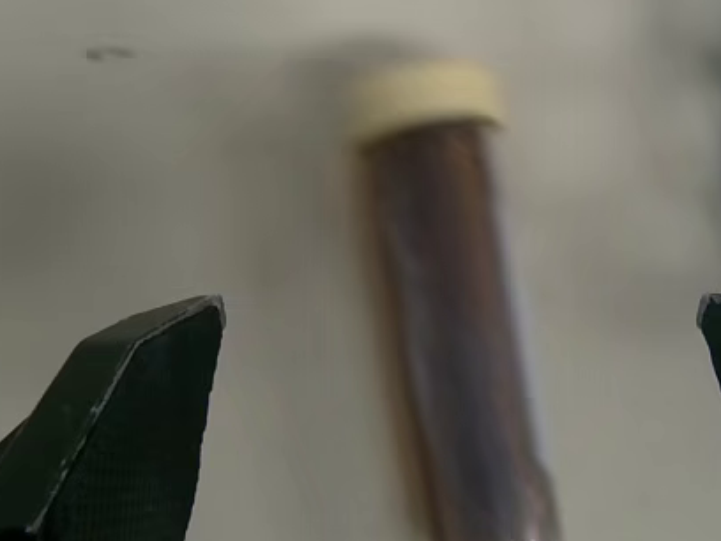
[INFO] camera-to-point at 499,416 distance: 0.15 meters
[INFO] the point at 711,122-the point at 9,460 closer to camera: The point at 9,460
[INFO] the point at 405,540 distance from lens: 0.16 meters
